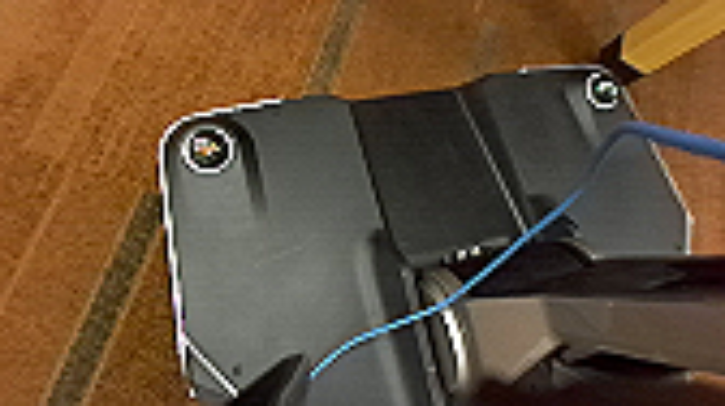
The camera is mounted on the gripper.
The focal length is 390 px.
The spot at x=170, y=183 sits 427 millimetres from the camera.
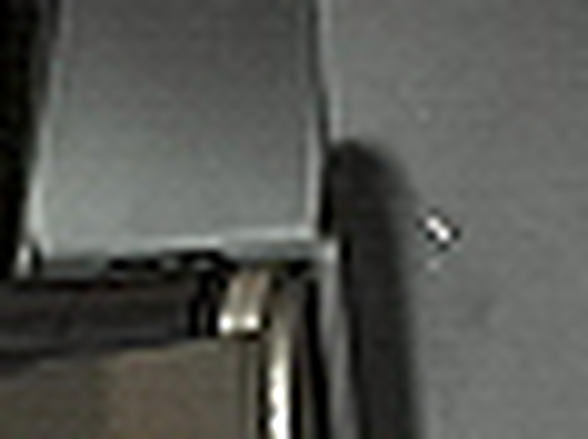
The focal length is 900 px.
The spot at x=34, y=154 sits 516 millimetres from the camera.
